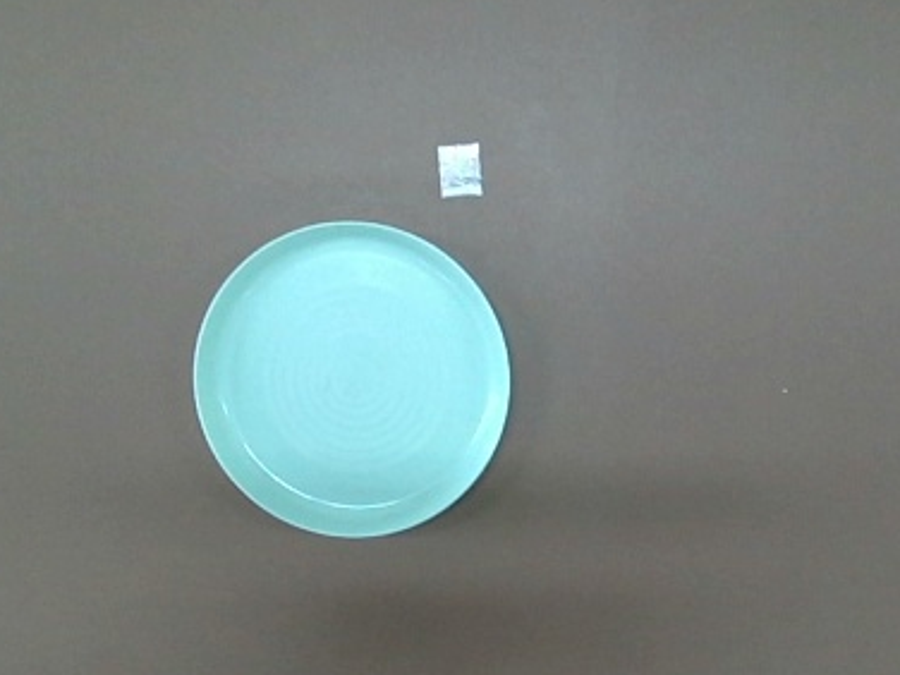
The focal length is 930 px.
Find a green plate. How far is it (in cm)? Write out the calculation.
Position in the image: (350, 360)
Edge pixels: (351, 223), (351, 537)
Size in the image = 537 − 223 = 314 px
True size ≈ 18.2 cm
Depth = focal length × true size / size in the image = 930 × 18.2 / 314 = 53.9 cm
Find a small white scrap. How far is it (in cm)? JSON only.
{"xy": [460, 156], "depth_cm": 53.4}
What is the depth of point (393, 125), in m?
0.533
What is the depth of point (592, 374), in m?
0.551
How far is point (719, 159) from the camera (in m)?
0.532
